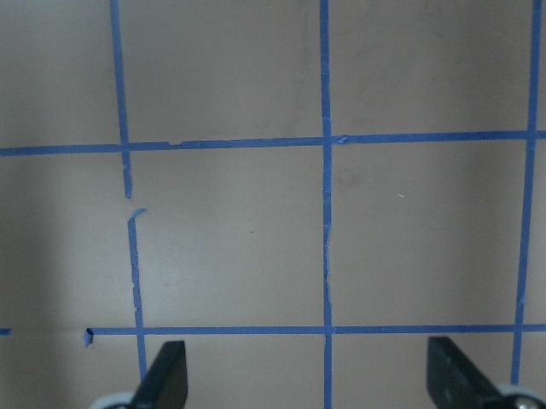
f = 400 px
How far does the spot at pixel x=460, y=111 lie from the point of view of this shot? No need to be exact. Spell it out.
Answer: Forty-five centimetres
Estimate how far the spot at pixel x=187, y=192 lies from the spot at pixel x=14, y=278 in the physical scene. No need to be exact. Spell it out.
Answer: Twenty-six centimetres
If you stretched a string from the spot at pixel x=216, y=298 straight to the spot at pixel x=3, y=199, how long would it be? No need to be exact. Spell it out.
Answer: Twenty-nine centimetres
